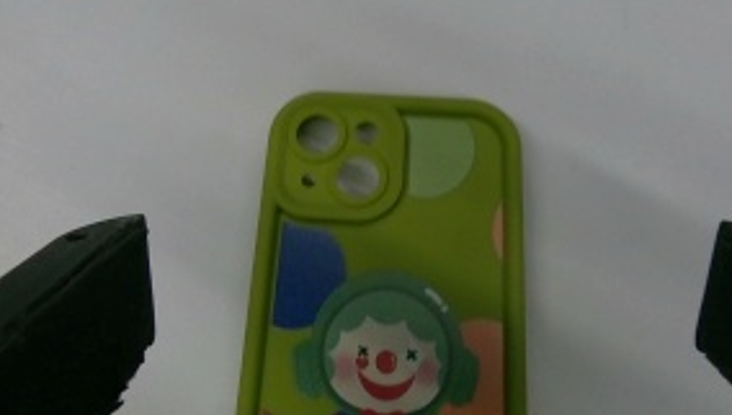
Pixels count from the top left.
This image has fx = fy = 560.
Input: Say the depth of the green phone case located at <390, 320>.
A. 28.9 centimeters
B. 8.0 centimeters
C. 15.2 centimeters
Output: C
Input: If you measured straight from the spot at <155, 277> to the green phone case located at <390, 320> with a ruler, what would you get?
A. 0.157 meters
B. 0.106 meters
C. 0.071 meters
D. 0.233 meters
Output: C
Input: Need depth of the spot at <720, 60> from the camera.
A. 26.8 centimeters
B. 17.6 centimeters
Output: B
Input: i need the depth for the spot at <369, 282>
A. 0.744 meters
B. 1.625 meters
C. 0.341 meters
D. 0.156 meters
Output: D
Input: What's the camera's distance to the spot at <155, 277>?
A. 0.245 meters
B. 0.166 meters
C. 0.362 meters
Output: B
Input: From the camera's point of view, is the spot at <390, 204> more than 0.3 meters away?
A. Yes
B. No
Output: B
